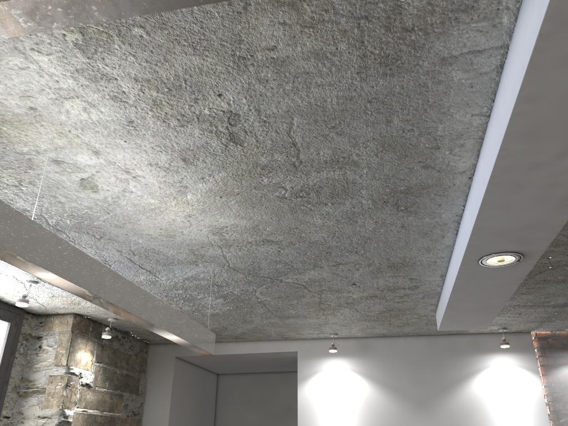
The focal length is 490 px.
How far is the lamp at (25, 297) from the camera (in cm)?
322.1
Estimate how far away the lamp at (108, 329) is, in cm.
414.2
